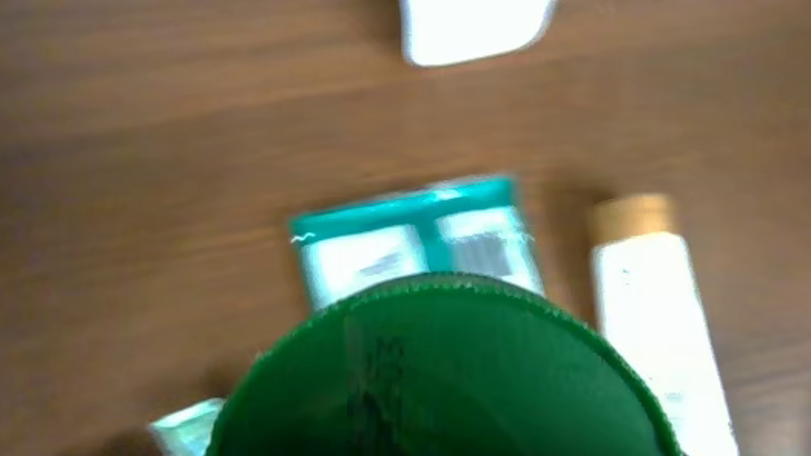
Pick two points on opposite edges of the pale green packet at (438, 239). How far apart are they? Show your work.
Actual size ≈ 14.2 cm
Edge pixels: (300, 249), (527, 233)
Apparent size = sqrt((527 - 300)^2 + (249 - 233)^2) = 228 px
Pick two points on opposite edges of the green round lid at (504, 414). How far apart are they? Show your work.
Actual size ≈ 5.8 cm
Edge pixels: (221, 414), (663, 414)
Apparent size = 663 - 221 = 442 px
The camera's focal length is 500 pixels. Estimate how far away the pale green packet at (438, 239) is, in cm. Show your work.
Distance = focal length * actual size / apparent size = 500 * 14.2 / 228 = 31.1 cm
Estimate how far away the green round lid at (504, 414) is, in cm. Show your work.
Distance = focal length * actual size / apparent size = 500 * 5.8 / 442 = 6.6 cm
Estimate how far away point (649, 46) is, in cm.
37.2
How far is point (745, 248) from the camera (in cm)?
35.5
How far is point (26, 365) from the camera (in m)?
0.279
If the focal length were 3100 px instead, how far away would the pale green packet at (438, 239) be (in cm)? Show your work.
Distance = focal length * actual size / apparent size = 3100 * 14.2 / 228 = 193.1 cm
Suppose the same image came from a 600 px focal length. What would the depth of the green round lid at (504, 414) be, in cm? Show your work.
Distance = focal length * actual size / apparent size = 600 * 5.8 / 442 = 7.9 cm
